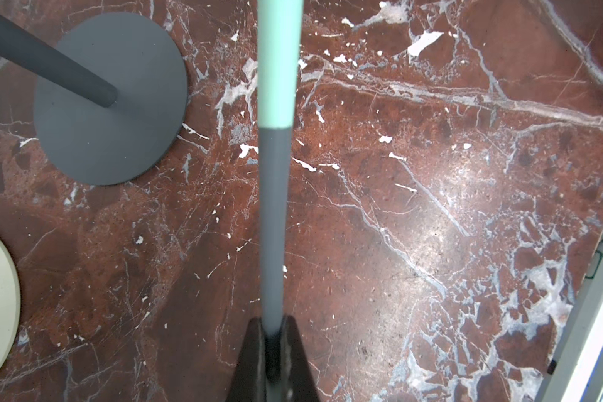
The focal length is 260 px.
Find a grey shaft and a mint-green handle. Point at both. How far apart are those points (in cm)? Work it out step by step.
Grey shaft: pixel (274, 138), depth ≈ 6.5 cm
Mint-green handle: pixel (284, 30), depth ≈ 5.7 cm
Offset across the image ≈ 2.1 cm
Depth offset = 6.5 - 5.7 = 0.8 cm
Distance = √(offset across the image² + depth offset²) = √(2.1² + 0.8²) = 2.2 cm
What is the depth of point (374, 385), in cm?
17.7
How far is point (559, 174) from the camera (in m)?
0.175
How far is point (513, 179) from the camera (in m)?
0.179
